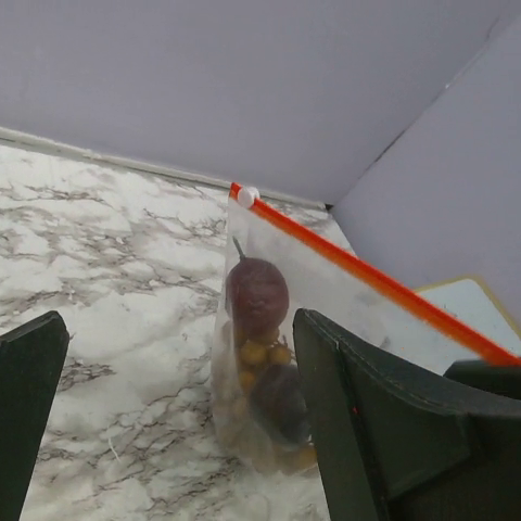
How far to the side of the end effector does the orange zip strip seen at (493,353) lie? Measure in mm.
Approximately 173 millimeters to the right.
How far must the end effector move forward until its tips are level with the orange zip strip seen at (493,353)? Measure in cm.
It's 3.2 centimeters.
